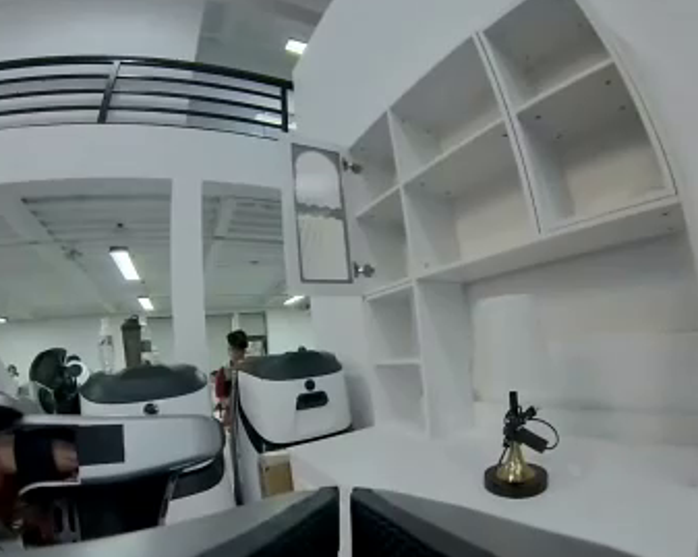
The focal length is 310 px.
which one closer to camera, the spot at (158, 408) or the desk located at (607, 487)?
Going with the desk located at (607, 487).
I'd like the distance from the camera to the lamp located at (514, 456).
Roughly 0.51 m.
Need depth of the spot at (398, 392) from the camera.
1.15 m, roughly.
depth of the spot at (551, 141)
I'd estimate 0.77 m.
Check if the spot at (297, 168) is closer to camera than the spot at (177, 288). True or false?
true
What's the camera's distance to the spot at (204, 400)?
It's about 1.13 m away.
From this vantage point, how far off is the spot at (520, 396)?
Somewhere near 0.86 m.
